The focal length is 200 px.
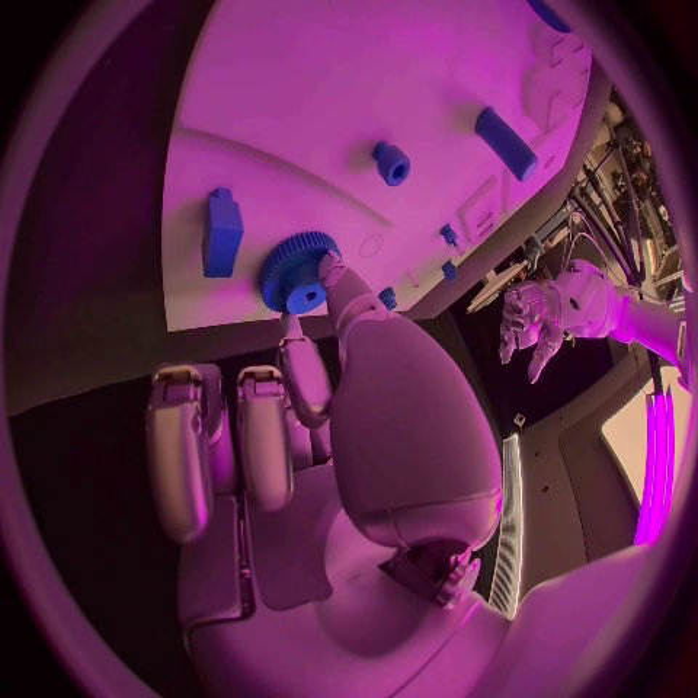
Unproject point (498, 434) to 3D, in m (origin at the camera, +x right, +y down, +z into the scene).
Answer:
(2.074, 0.921, 2.053)

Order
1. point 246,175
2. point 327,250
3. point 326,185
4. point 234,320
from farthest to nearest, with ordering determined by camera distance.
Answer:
point 234,320
point 327,250
point 326,185
point 246,175

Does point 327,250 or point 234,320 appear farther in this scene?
point 234,320

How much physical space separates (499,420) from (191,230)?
3125 mm

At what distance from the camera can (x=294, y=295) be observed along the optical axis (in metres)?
0.12

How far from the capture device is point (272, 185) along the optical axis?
0.07 m

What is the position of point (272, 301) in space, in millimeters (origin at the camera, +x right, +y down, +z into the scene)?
(-47, -25, 125)

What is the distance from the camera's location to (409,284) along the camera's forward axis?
0.27 meters

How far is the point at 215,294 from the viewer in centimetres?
11.1

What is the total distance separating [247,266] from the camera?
108 mm

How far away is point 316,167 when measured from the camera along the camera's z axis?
6.8cm

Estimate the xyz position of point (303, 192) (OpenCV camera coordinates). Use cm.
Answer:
(-2.0, -6.3, 8.6)

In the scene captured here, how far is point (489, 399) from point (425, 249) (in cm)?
287.0

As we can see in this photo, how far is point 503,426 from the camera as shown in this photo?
2.08m

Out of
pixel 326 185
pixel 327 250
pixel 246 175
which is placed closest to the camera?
pixel 246 175

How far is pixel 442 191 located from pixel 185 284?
0.586ft

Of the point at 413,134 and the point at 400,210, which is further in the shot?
the point at 400,210

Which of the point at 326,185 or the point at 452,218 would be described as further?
the point at 452,218

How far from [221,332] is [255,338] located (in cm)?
4.3

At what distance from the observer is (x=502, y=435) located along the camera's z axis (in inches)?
81.15

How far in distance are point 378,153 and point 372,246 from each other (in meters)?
0.09

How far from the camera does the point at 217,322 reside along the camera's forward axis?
134 mm

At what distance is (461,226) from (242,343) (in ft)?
0.88
